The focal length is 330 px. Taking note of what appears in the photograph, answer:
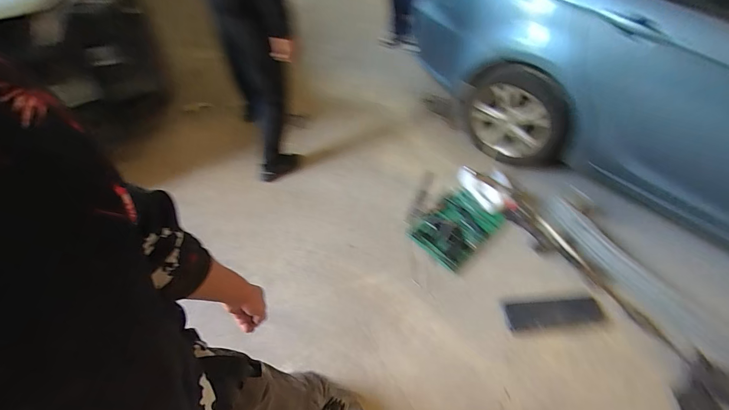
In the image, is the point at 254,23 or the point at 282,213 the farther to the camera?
the point at 282,213

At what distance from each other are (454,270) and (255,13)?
1370mm

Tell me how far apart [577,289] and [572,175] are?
0.665 metres

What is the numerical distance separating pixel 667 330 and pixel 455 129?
4.672ft

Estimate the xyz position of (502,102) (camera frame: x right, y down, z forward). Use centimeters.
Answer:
(76.8, -56.8, 181.1)

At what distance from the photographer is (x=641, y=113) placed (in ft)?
5.030

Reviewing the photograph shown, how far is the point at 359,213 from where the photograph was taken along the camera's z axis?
68.59 inches

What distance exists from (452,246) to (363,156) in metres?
0.795

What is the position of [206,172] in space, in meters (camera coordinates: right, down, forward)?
(-0.955, -0.198, 1.968)

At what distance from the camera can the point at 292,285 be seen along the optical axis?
1.461 m

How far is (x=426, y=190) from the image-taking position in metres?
1.821

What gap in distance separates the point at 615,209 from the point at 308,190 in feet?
5.380

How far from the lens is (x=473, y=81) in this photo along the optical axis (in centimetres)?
191.8

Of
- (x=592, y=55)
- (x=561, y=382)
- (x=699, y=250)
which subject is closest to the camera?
(x=561, y=382)

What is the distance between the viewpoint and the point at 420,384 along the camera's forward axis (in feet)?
3.976

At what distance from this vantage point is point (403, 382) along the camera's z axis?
121.8cm

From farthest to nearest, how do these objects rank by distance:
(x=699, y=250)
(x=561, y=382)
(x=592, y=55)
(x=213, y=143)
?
(x=213, y=143)
(x=699, y=250)
(x=592, y=55)
(x=561, y=382)

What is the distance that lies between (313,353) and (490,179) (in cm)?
125.1

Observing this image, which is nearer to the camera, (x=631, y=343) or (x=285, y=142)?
(x=631, y=343)

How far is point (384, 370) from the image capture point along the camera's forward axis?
1.252m

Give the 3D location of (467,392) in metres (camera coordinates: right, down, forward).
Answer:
(0.375, 0.686, 1.191)

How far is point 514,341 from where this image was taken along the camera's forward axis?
135.1 cm

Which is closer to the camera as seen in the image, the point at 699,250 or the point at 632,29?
the point at 632,29
